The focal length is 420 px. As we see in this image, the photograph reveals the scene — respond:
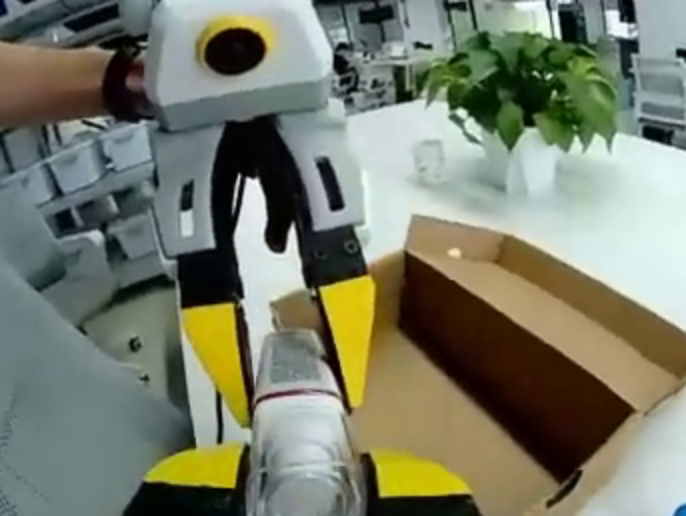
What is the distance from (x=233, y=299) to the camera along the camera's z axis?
152 mm

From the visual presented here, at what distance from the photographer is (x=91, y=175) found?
6.555ft

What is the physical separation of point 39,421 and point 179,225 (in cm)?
21.9

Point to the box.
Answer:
[531, 339]

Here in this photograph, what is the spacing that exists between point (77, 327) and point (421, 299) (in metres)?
1.282

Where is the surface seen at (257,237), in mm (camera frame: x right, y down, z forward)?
(-159, -39, 773)

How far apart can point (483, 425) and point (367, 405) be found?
10.9 centimetres

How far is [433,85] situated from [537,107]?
0.622 feet

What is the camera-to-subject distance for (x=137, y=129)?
2011mm

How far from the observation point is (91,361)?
0.317m

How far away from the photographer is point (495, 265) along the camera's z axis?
19.71 inches

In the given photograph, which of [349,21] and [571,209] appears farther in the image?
[349,21]

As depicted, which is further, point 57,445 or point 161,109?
point 57,445

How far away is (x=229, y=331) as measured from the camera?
14.7 centimetres

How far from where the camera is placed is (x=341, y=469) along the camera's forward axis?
0.087m

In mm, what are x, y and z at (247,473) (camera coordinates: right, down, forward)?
(-23, 53, 93)

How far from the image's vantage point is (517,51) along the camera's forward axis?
56.5 cm

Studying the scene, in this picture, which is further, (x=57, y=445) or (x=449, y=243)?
(x=449, y=243)

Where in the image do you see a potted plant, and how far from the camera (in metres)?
(527, 97), 0.613 metres
